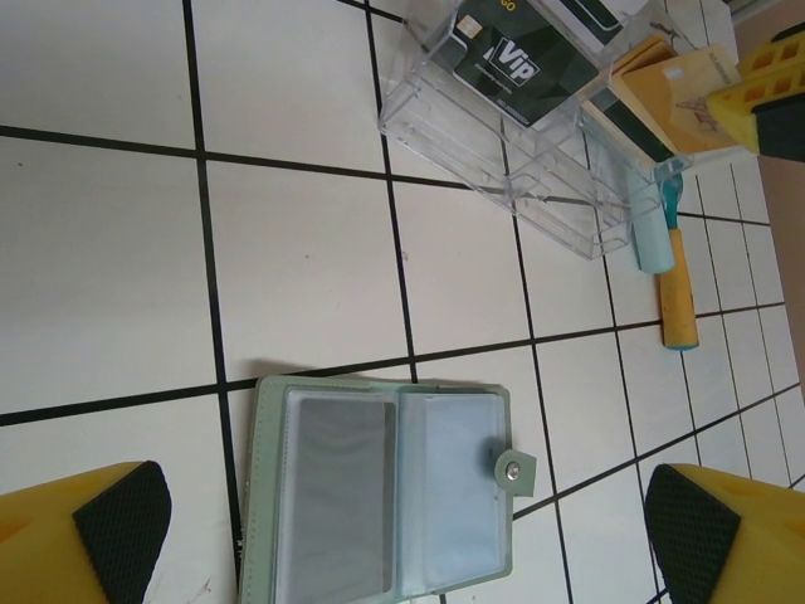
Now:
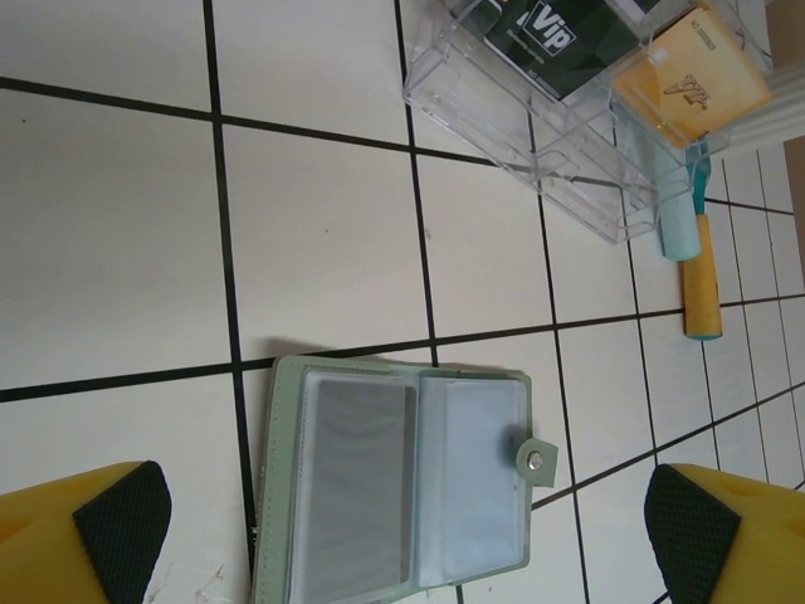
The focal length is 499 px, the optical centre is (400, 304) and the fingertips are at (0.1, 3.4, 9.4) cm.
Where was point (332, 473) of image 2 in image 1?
[314, 487]
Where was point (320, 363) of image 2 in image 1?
[301, 382]
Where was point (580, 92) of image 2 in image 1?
[548, 118]
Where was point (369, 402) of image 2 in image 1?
[349, 418]
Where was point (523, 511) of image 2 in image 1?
[505, 521]
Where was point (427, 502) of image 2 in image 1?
[408, 514]
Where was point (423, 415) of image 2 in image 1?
[402, 430]
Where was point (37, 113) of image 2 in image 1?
[32, 158]
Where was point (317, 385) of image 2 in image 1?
[299, 403]
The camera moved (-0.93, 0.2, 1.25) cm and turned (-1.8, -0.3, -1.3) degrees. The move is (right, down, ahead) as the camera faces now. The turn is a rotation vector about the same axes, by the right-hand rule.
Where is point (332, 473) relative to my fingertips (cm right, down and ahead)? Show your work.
Match in image 1: (314, 487)
Lens distortion: small
Without the rotation = (314, 487) rotated by (1.8, 0.3, 1.3) degrees = (314, 467)
Disparity in x = 314 - 332 = -18 px
Pixels from centre = 314 - 400 = -86 px
Depth = (focal length * move right - pixels from centre * move ahead) / disparity = (499 * (-0.93) - (-86) * 1.25) / (-18) = (-464.07 - (-107.5)) / (-18) = -356.57 / (-18) = 19.8 cm
Right of the camera = (x - centre x) * depth / focal length = (332 - 400) * 19.8 / 499 = -2.7 cm
Down from the camera = (y - centre y) * depth / focal length = (473 - 304) * 19.8 / 499 = 6.7 cm
From the fingertips = (right, down, depth) - fingertips = (-2.7, 6.7, 19.8) - (0.1, 3.4, 9.4) = (-2.8, 3.3, 10.4) cm
Would closing now pinch that exact spot? no
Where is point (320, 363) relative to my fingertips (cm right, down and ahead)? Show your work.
Match in image 1: (301, 382)
Lens distortion: small
Without the rotation = (301, 382) rotated by (1.8, 0.3, 1.3) degrees = (303, 364)
Disparity in x = 303 - 320 = -17 px
Pixels from centre = 303 - 400 = -97 px
Depth = (focal length * move right - pixels from centre * move ahead) / disparity = (499 * (-0.93) - (-97) * 1.25) / (-17) = (-464.07 - (-121.25)) / (-17) = -342.82 / (-17) = 20.2 cm
Right of the camera = (x - centre x) * depth / focal length = (320 - 400) * 20.2 / 499 = -3.2 cm
Down from the camera = (y - centre y) * depth / focal length = (363 - 304) * 20.2 / 499 = 2.4 cm
From the fingertips = (right, down, depth) - fingertips = (-3.2, 2.4, 20.2) - (0.1, 3.4, 9.4) = (-3.3, -1.0, 10.8) cm
Would closing now pinch that exact spot? no
